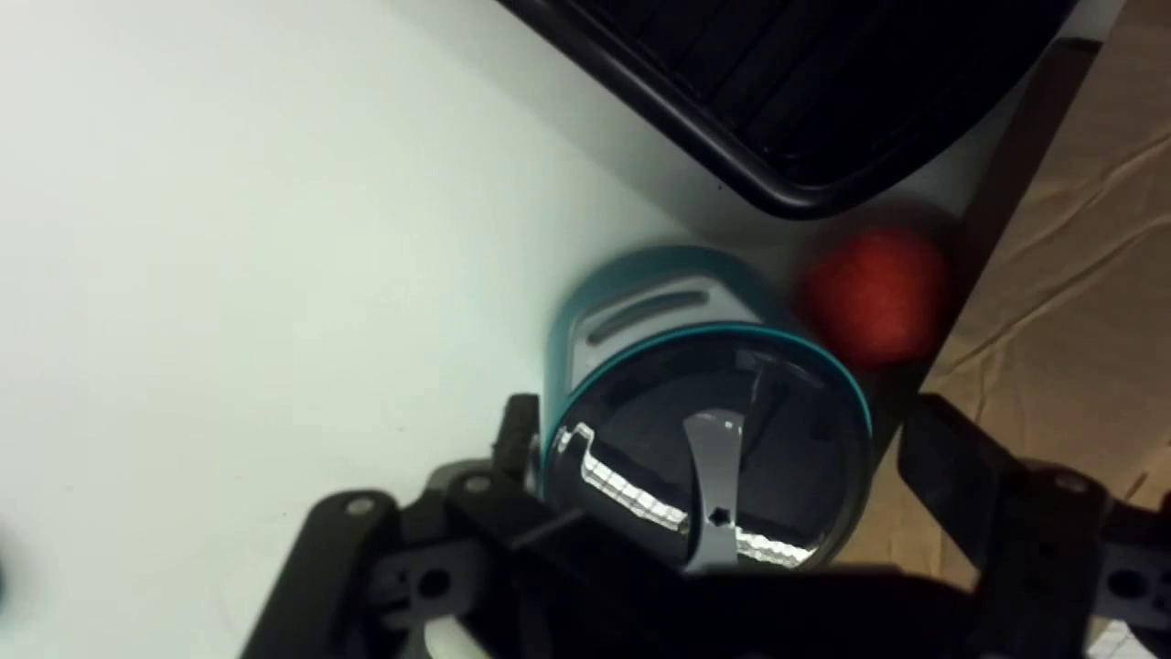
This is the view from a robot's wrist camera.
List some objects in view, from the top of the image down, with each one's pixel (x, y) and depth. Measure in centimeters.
black tray: [805, 109], 25.1 cm
red ball: [881, 297], 24.8 cm
brown cardboard box: [1059, 350], 19.2 cm

